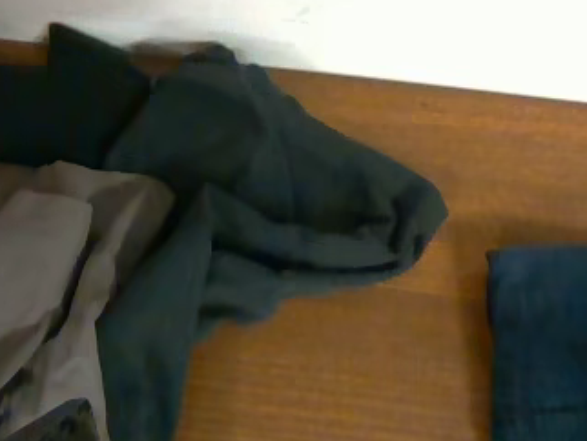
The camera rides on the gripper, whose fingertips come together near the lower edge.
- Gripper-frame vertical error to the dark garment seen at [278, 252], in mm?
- Down by 85 mm
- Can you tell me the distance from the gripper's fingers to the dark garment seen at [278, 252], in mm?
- Approx. 229 mm
